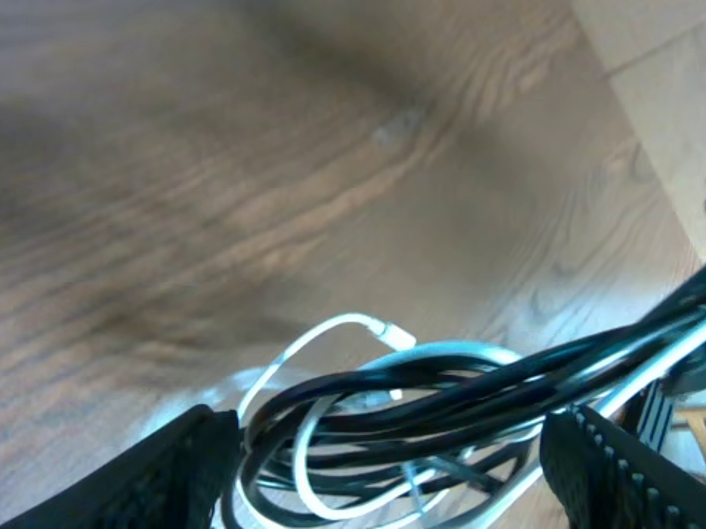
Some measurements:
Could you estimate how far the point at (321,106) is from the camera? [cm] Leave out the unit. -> 39.8
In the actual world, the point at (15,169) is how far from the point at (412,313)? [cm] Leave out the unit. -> 28.2
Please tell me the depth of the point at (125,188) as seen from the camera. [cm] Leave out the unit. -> 29.8
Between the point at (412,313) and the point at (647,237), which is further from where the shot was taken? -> point at (647,237)
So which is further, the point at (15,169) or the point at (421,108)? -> point at (421,108)
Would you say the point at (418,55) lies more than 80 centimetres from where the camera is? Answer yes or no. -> No
